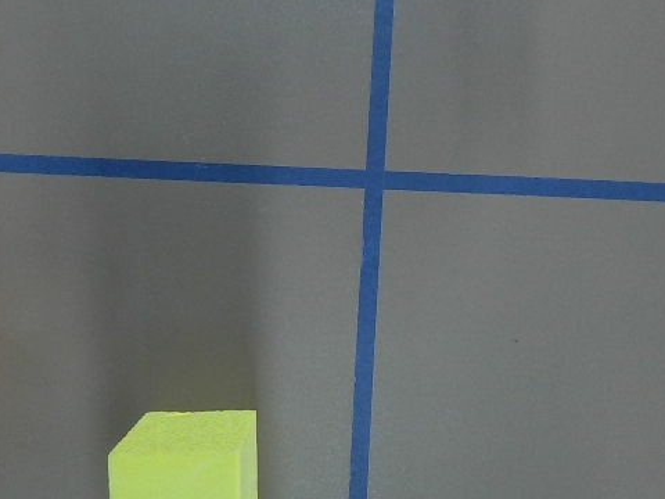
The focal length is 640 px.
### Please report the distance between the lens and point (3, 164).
34.4 cm

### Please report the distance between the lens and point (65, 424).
35.6 cm

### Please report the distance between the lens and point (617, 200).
34.5 cm

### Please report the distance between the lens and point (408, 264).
34.8 cm

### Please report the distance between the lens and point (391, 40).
33.9 cm

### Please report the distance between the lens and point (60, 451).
35.7 cm

